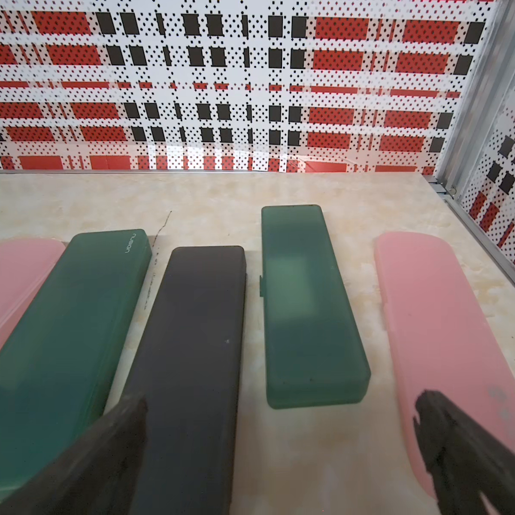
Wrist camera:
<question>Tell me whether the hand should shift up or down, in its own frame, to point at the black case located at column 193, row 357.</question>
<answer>down</answer>
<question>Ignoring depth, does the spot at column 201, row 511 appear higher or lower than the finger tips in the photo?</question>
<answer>lower</answer>
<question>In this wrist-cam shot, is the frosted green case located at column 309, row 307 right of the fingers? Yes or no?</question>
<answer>yes</answer>
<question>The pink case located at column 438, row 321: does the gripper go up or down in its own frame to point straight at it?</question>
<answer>down</answer>
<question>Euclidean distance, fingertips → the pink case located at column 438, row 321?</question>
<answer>about 8.2 inches</answer>
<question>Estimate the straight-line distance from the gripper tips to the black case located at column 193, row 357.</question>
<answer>about 4.8 inches</answer>
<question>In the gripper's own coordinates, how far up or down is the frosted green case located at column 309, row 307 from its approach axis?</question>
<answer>down 2.0 inches</answer>
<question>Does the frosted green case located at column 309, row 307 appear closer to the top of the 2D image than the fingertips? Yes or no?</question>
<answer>yes</answer>
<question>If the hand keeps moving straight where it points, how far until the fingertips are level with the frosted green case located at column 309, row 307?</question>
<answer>about 5.0 inches</answer>
